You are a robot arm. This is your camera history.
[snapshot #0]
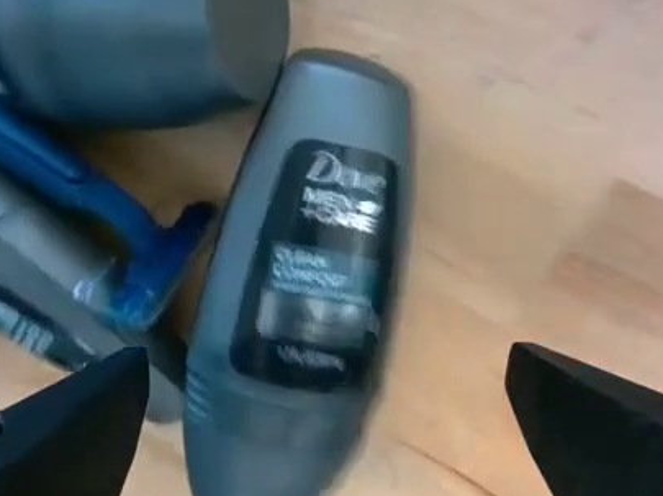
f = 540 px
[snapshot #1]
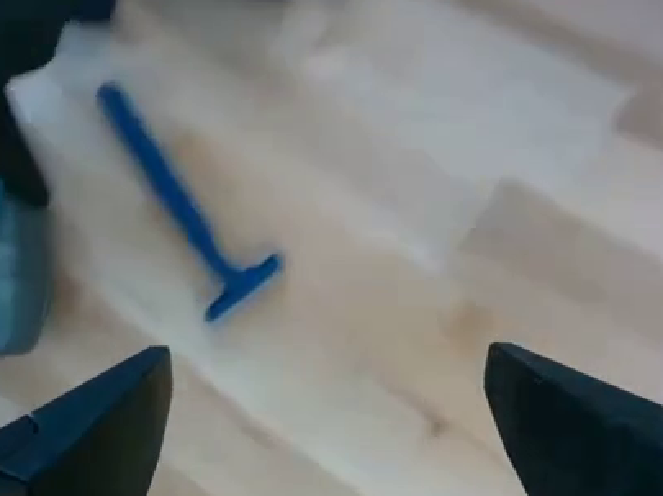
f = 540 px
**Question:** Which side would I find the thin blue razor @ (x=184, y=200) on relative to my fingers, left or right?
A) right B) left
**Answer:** B

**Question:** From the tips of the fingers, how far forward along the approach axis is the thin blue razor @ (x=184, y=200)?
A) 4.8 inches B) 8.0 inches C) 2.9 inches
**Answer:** A

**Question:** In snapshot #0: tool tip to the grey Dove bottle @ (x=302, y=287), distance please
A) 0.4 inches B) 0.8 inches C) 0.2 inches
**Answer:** B

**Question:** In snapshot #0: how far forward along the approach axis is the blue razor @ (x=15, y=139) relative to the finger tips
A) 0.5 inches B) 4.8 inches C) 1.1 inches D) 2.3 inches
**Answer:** C

